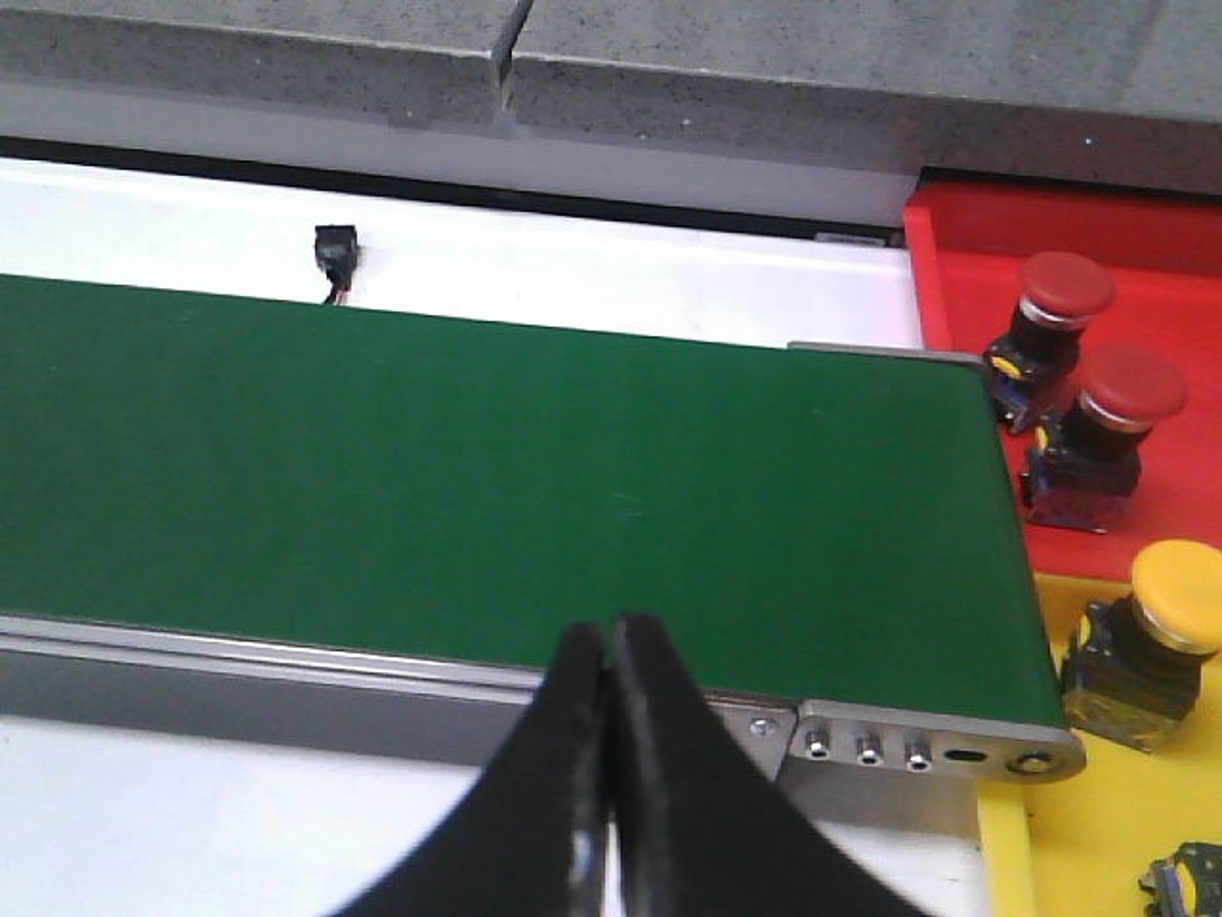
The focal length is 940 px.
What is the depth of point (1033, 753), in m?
0.268
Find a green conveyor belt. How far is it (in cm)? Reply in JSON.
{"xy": [388, 482], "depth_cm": 31.8}
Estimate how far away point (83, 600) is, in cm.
28.5
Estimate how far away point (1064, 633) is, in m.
0.352
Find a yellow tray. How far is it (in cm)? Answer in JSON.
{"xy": [1066, 845], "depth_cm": 31.1}
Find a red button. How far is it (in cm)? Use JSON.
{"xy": [1066, 285], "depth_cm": 38.5}
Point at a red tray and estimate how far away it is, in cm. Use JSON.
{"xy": [974, 230], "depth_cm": 51.4}
